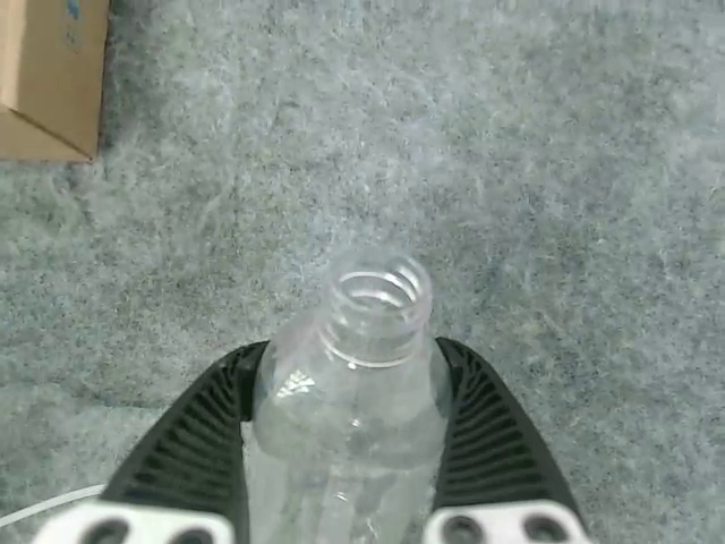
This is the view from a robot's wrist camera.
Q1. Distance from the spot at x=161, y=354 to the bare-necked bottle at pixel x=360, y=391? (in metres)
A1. About 0.112 m.

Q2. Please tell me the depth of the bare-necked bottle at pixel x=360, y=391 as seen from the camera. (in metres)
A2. About 0.117 m.

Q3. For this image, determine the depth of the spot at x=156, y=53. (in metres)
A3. About 0.205 m.

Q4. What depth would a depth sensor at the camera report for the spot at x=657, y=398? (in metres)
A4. About 0.196 m.

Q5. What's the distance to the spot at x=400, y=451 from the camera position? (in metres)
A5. About 0.120 m.

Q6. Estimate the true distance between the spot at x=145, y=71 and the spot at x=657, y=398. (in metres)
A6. About 0.237 m.

